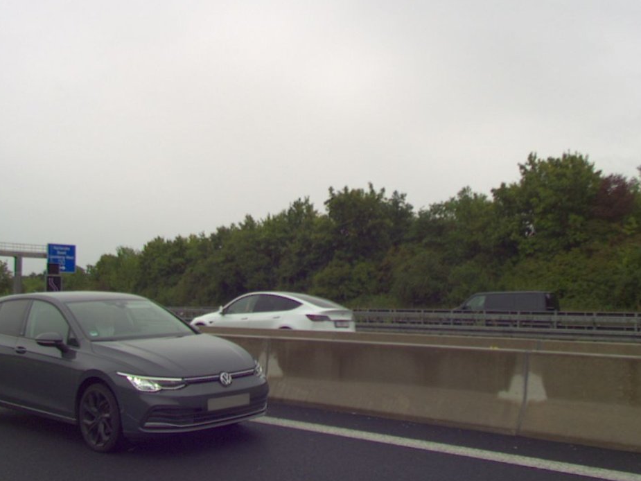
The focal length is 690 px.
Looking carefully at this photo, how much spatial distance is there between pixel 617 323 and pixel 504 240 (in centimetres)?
3317

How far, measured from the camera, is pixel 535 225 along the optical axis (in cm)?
5210

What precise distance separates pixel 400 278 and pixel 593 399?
165 feet

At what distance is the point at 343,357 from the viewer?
27.3 ft

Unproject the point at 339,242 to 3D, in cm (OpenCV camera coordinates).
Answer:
(179, 27, 6543)

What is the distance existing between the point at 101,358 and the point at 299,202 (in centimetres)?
7044

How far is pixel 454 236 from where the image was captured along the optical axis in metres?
57.7

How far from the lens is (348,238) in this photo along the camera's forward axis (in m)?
65.5

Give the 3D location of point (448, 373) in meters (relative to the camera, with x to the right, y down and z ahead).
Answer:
(1.37, 1.40, 7.45)

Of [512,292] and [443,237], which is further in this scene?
[443,237]

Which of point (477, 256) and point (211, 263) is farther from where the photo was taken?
point (211, 263)

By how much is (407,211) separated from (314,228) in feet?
34.4

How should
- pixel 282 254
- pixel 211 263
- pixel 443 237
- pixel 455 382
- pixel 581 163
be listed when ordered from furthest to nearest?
pixel 211 263 → pixel 282 254 → pixel 443 237 → pixel 581 163 → pixel 455 382

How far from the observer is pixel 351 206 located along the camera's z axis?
6447cm

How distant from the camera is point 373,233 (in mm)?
63277

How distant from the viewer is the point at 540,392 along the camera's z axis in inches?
267

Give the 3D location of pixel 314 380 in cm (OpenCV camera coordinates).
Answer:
(-7, 169, 851)

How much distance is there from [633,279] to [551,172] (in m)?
12.6

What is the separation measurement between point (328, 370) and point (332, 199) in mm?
60980

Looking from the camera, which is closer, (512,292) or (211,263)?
(512,292)

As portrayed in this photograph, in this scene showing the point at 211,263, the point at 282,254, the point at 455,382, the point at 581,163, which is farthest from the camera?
the point at 211,263

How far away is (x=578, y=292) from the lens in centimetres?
4727

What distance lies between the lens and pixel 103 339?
7285 mm
